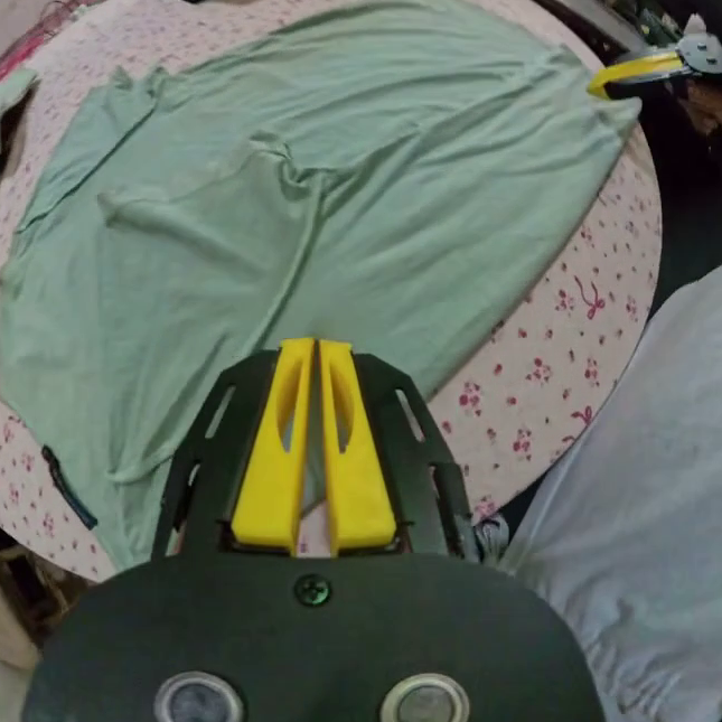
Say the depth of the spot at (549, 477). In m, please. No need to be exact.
Depth: 0.20 m.
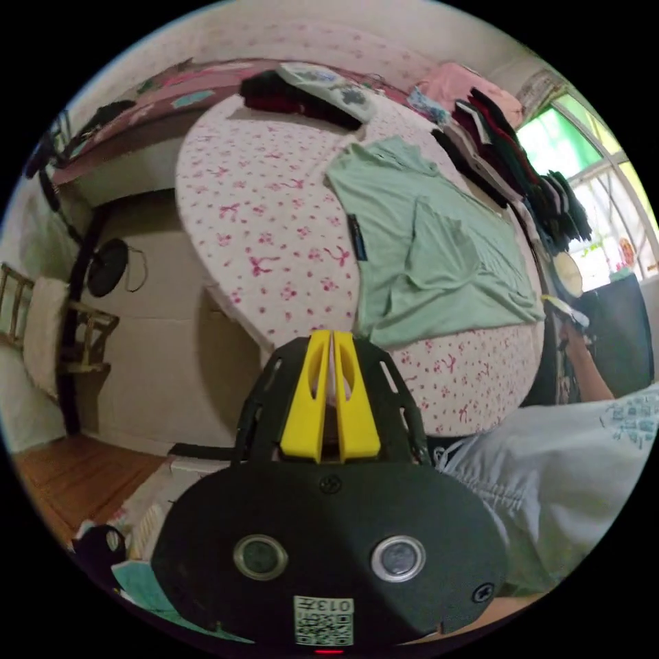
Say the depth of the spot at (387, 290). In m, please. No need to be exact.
Depth: 0.26 m.
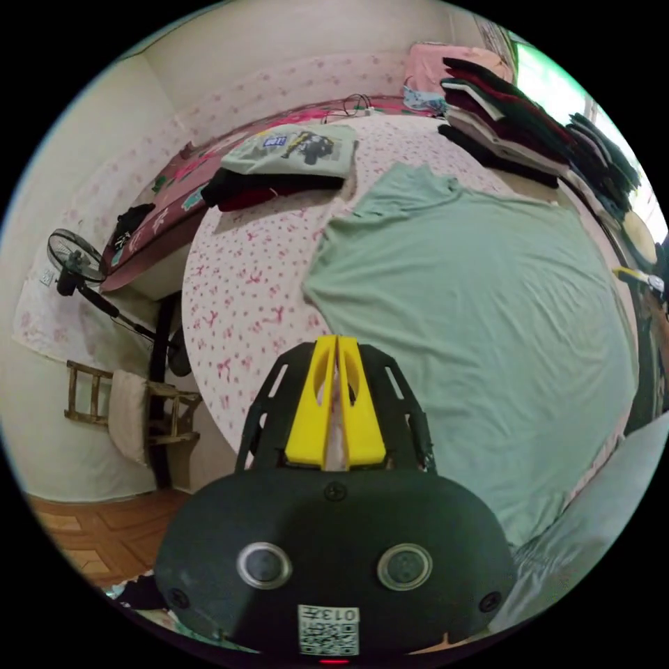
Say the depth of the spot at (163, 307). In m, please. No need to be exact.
Depth: 1.38 m.
